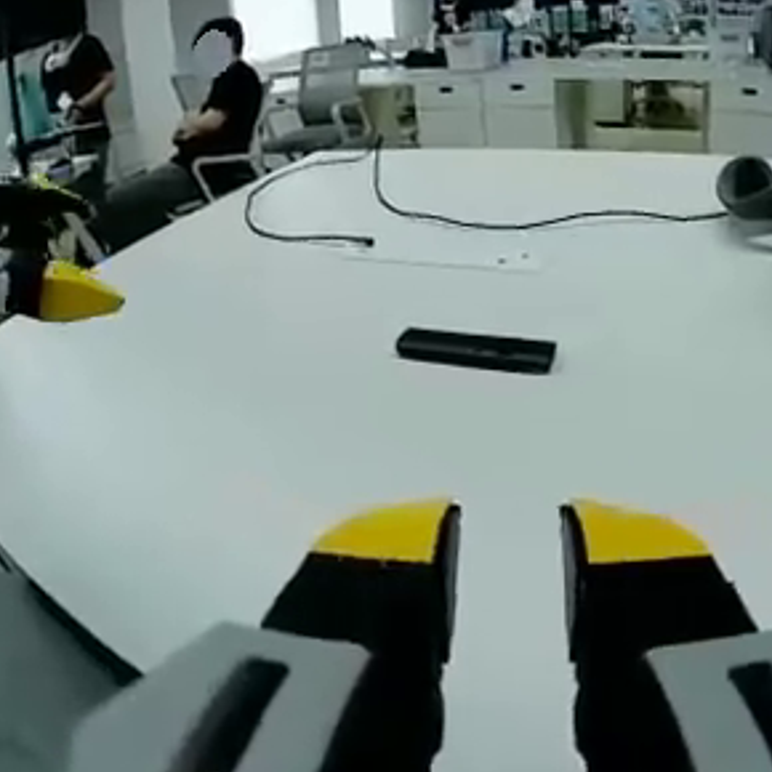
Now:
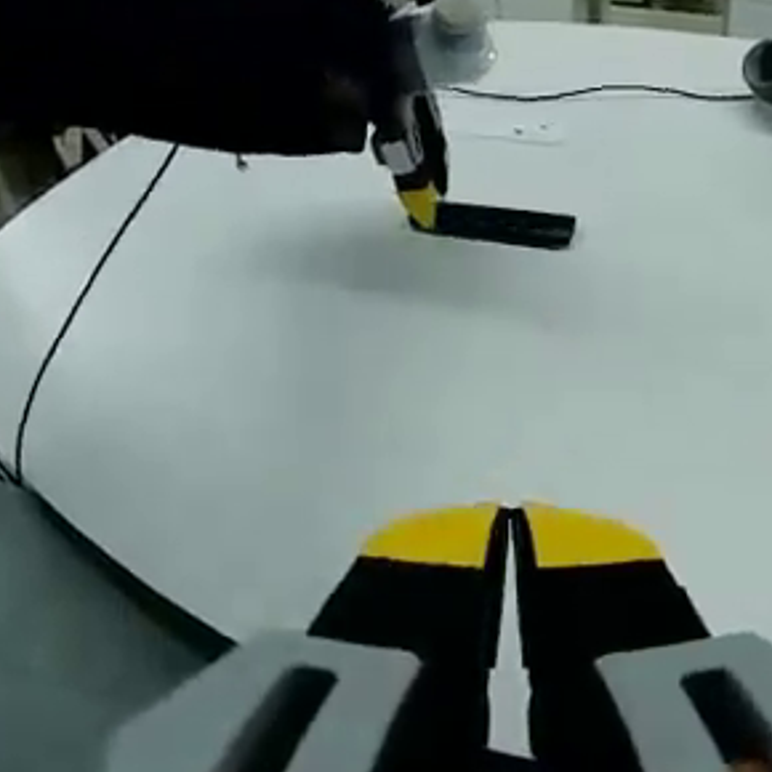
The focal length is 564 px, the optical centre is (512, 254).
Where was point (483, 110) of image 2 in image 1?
[467, 240]
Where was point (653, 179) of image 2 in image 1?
[631, 302]
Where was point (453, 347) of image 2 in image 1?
[440, 467]
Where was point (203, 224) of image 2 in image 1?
[199, 343]
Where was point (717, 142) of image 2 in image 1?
[693, 261]
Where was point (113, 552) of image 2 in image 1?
[109, 642]
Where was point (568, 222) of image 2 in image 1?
[548, 347]
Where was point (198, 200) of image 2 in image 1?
[193, 319]
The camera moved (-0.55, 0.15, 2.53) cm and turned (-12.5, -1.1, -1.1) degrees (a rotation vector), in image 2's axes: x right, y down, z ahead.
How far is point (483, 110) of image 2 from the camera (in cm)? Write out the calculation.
In image 1: (467, 240)
Lens distortion: small
With the camera's turn undone = (467, 240) rotated by (12.5, 1.1, 1.1) degrees = (478, 114)
Parallax in x = 478 − 483 = -5 px, too small to triangulate
Estimated depth ≈ 74.6 cm
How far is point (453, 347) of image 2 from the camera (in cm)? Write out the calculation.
In image 1: (440, 467)
Lens distortion: too large to triangulate
Estimated depth ≈ 39.5 cm
